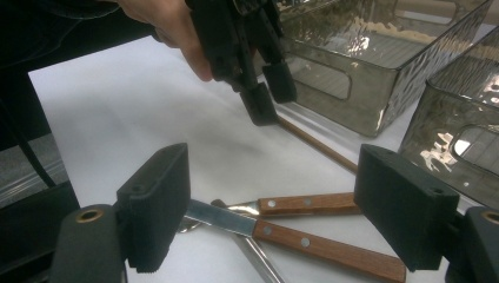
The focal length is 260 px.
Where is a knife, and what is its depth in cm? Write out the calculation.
Position in the image: (377, 264)
Edge pixels: (294, 249), (300, 231)
Size in the image = √((300 − 294)² + (249 − 231)²) = 19 px
Real size ≈ 1.2 cm
Depth = focal length × real size ÷ size in the image = 260 × 1.2 ÷ 19 = 16.4 cm
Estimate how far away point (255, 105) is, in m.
0.216
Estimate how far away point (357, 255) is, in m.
0.162
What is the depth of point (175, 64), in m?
0.419
